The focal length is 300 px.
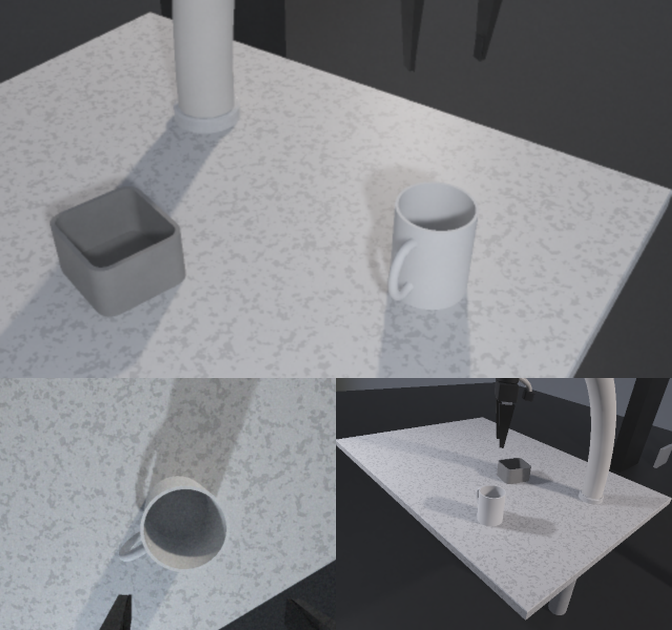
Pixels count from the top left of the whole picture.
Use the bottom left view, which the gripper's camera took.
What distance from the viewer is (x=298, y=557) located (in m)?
0.39

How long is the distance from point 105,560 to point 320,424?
30.7 centimetres

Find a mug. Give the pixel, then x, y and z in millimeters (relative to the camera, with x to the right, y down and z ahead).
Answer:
(180,526), at (14, 28, 372)

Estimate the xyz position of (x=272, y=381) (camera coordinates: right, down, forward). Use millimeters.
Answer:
(118, -140, 350)

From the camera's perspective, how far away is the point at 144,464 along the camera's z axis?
1.184ft

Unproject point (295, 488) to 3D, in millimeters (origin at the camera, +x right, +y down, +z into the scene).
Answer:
(153, -18, 373)

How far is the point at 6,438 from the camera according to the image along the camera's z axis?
349 millimetres

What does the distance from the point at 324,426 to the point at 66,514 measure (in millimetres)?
327

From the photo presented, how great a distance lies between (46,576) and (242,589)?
10.01 inches

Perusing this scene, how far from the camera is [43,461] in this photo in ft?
1.17

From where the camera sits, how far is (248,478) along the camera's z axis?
14.52 inches

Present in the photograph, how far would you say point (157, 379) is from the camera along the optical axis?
34.4cm

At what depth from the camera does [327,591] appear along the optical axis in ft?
3.58

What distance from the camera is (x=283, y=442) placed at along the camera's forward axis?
363mm
